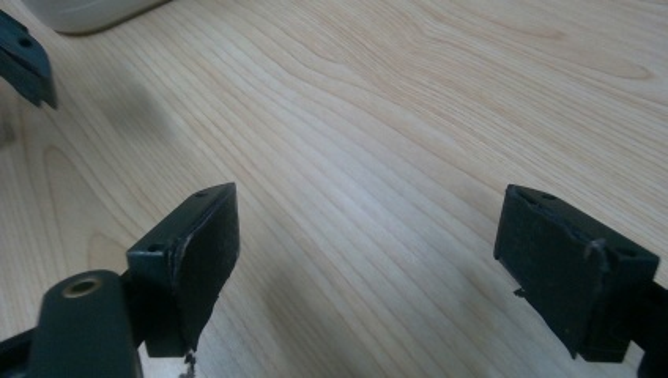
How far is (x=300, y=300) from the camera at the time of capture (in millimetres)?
110

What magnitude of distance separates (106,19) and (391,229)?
0.669 feet

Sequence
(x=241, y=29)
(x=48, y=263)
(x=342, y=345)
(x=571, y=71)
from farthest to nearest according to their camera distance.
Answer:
(x=241, y=29), (x=571, y=71), (x=48, y=263), (x=342, y=345)

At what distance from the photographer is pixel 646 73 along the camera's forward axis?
0.15 m

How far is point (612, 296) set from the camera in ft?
0.20

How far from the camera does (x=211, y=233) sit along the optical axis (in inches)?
2.98

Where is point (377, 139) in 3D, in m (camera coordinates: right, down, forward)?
(0.019, -0.021, 0.143)

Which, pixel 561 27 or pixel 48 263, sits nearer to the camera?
pixel 48 263

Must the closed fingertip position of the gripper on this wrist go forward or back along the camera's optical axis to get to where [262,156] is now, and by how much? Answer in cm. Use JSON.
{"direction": "forward", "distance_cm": 3.0}

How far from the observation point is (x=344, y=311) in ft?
0.35

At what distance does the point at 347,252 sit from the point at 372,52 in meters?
0.11

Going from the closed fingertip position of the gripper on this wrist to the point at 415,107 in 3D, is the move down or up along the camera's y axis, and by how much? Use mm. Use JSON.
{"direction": "up", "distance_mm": 45}

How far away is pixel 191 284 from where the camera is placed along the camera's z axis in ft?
0.22

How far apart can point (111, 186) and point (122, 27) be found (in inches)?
4.65

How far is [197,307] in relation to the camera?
0.07 m

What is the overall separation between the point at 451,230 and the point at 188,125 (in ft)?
0.40

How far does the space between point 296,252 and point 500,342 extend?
0.07 m

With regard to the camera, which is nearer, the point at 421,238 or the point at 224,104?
the point at 421,238

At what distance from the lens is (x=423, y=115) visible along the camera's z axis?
0.487 ft

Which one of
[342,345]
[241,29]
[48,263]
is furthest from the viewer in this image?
[241,29]

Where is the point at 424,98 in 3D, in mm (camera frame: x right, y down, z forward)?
(42, -41, 154)

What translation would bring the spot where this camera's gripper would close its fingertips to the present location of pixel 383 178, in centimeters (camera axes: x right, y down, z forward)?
(1.1, -1.3, 2.1)

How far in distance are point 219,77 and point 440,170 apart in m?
0.12

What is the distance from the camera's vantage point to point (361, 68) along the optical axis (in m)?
0.17

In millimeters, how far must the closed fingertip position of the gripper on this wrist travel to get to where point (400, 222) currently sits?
19

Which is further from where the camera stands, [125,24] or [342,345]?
[125,24]

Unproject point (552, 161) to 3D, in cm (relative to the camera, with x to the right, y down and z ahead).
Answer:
(8.5, -1.1, 13.1)
